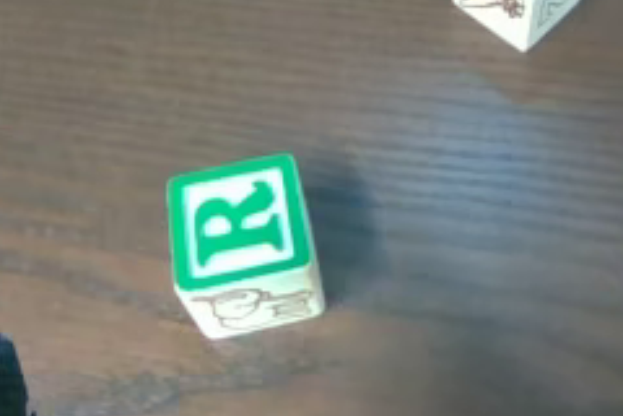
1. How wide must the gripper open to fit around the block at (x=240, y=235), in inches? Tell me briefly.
To fit around the block at (x=240, y=235), the fingers should spread 1.2 in.
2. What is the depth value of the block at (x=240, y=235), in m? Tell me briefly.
The z-distance from the camera to the block at (x=240, y=235) is 0.186 m.
